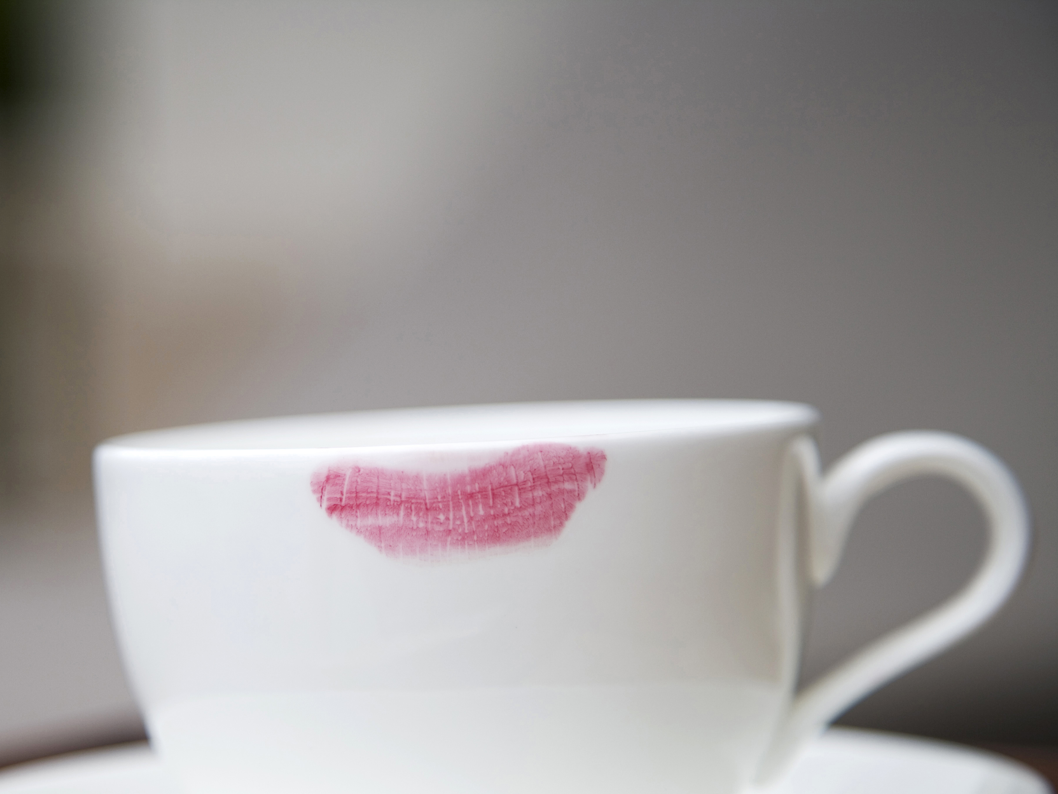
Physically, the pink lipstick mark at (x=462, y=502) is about 3.3 centimeters in length.
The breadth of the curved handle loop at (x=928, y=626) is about 2.8 centimeters.
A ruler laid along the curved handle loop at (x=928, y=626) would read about 5.2 centimeters.
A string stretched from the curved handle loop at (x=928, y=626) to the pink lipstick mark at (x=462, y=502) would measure 7.7 centimeters.
